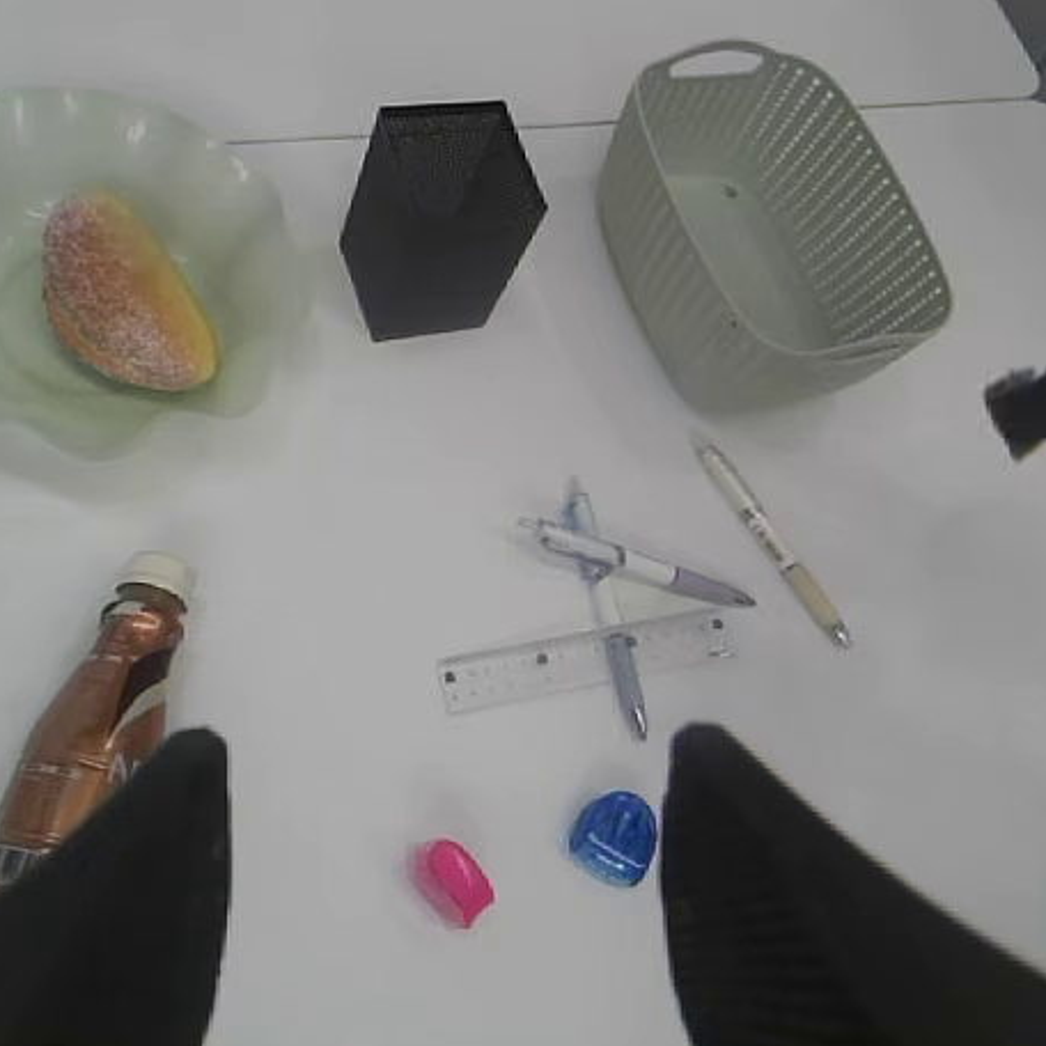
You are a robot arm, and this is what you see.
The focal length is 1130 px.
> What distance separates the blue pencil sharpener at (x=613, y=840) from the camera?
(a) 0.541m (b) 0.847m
a
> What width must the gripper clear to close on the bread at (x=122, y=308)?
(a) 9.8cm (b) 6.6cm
b
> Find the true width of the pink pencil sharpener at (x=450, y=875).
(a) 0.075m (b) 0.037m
b
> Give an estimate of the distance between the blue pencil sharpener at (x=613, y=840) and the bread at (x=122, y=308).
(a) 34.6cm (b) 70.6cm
a
